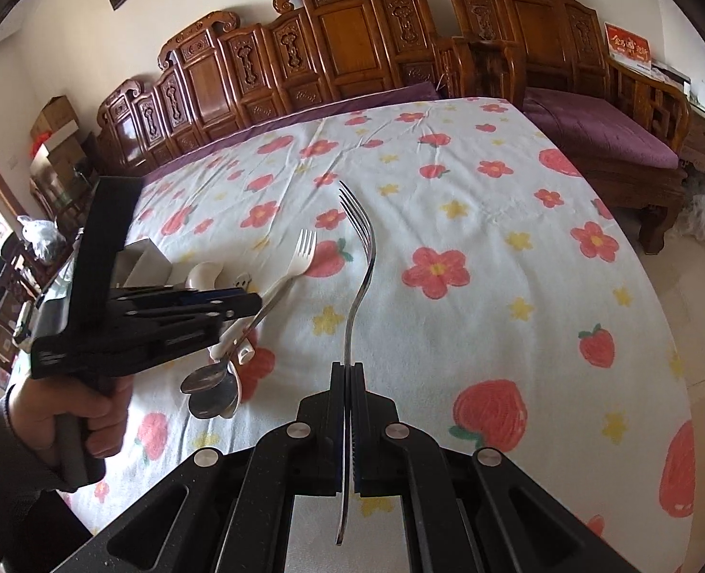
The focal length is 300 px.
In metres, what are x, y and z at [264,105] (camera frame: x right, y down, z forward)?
(-0.396, -0.830, 1.122)

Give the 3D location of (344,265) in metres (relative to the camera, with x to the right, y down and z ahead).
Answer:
(-0.007, -0.019, 0.269)

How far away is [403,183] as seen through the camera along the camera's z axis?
0.333 m

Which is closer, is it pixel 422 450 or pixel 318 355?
pixel 422 450

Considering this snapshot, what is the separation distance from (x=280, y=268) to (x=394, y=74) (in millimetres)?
1102

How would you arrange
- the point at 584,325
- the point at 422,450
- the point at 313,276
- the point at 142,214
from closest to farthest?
the point at 422,450 < the point at 584,325 < the point at 313,276 < the point at 142,214

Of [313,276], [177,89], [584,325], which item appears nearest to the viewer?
[584,325]

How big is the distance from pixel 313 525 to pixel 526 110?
91.6 centimetres

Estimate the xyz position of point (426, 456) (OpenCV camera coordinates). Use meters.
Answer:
(0.019, 0.043, 0.065)

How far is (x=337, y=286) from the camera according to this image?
0.838 feet

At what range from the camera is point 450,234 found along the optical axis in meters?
0.262

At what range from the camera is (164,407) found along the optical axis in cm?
21.7

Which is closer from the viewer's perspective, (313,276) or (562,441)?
(562,441)

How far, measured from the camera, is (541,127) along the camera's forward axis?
553 millimetres

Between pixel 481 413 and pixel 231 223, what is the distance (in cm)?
37.4

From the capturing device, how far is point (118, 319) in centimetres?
11.6

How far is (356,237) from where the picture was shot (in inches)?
11.44

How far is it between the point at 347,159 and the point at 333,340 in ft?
0.966

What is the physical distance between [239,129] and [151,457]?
4.690 ft

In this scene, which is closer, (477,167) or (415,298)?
(415,298)

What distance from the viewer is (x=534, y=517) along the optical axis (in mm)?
43

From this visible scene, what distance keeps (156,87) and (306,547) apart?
188.5cm

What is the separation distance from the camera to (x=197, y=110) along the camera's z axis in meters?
1.156
